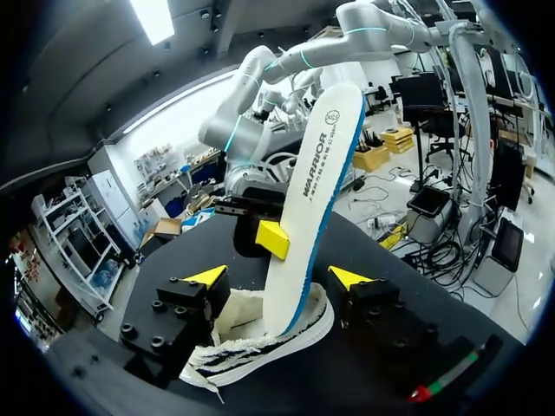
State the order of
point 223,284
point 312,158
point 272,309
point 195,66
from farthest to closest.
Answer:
point 195,66
point 272,309
point 312,158
point 223,284

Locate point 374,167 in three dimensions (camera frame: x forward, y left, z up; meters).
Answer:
(2.011, -1.166, 0.436)

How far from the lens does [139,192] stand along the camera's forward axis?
11.806 feet

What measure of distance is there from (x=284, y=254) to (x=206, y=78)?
470.9 cm

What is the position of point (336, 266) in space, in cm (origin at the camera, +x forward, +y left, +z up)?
(27.9, -9.5, -10.4)

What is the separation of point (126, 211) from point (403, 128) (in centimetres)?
552.3

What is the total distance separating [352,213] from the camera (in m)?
1.547

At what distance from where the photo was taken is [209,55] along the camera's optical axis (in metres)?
3.076

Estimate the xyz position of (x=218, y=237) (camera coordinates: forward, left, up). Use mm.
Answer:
(516, 178, -103)

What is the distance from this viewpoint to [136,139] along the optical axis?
342.5 centimetres

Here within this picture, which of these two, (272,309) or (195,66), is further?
(195,66)

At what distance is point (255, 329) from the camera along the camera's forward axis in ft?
0.713

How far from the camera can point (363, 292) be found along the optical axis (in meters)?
0.071

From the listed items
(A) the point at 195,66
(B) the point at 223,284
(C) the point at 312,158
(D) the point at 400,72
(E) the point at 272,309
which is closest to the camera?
(B) the point at 223,284

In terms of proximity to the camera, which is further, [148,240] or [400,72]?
[400,72]

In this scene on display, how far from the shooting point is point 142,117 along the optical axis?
3114 mm

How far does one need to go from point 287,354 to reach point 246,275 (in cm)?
18.8

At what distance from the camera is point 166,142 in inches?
150.55

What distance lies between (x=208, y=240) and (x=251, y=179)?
0.304 metres

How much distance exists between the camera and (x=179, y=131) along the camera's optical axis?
12.712ft

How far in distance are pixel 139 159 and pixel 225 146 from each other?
4.859 metres

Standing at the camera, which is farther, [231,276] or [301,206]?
[231,276]

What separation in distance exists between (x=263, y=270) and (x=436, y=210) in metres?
0.926
